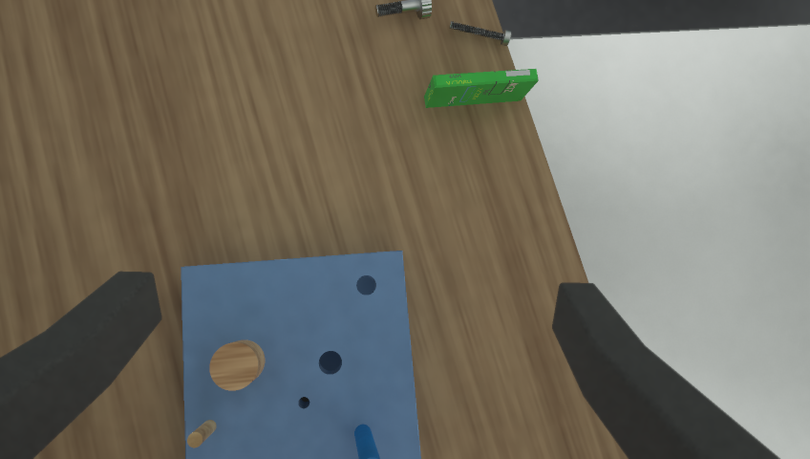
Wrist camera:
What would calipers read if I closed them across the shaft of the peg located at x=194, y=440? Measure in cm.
Approximately 0.5cm.
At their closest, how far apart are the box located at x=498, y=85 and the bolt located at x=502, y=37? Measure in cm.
Approximately 2.4cm.
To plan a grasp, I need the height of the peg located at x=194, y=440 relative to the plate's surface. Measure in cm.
Approximately 2.2cm.
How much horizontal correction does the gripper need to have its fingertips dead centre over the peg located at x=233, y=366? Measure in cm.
Approximately 4.8cm.
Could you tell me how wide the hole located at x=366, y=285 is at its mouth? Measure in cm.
Approximately 0.9cm.
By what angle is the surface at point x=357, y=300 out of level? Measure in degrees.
Approximately 0°.
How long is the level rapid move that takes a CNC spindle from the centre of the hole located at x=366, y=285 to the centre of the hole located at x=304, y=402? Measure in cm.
Approximately 5.5cm.
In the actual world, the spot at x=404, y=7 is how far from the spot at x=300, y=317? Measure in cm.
Approximately 16.0cm.
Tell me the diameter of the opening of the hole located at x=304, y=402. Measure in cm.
Approximately 0.5cm.
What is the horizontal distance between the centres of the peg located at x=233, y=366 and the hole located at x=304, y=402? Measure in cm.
Approximately 3.0cm.
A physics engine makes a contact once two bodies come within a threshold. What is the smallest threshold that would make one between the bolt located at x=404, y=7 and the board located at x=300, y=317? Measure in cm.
Approximately 11.9cm.
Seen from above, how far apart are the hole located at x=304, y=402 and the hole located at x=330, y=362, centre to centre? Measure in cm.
Approximately 1.9cm.
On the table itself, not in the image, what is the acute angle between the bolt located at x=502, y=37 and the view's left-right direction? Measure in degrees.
Approximately 10°.
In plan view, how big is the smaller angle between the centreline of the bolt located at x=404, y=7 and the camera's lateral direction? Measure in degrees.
Approximately 15°.
